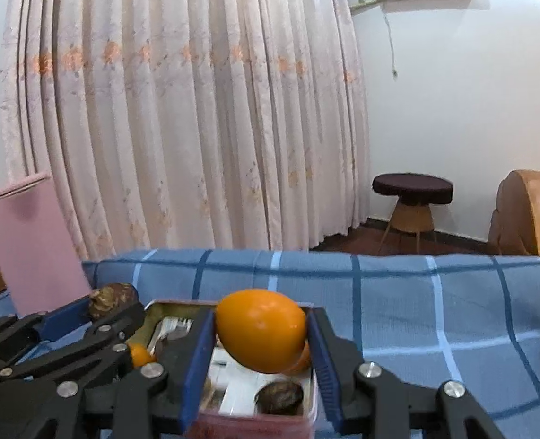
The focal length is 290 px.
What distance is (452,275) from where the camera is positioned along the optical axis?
0.31m

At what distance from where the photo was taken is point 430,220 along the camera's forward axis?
74.91 inches

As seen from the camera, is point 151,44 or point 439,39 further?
point 439,39

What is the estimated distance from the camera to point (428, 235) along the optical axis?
205.1cm

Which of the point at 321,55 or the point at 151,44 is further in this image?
the point at 321,55

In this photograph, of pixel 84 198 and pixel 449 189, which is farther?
pixel 449 189

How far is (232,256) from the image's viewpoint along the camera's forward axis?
1.317ft

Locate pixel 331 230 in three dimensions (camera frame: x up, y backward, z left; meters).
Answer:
(-0.080, -2.232, -0.482)

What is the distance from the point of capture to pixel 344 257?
1.211 ft

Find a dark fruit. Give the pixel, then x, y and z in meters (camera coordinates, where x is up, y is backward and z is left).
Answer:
[278,397], at (-0.144, -0.204, -0.008)

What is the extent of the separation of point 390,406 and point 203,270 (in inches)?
13.95

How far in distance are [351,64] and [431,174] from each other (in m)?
1.12

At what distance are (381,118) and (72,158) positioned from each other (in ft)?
7.55

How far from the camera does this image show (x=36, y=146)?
68.7cm

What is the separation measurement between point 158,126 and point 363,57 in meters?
1.98

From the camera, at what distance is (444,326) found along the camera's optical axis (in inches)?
11.17

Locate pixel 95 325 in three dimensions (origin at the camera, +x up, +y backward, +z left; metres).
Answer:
(-0.056, -0.129, 0.095)

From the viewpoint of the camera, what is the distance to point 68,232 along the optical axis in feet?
1.17
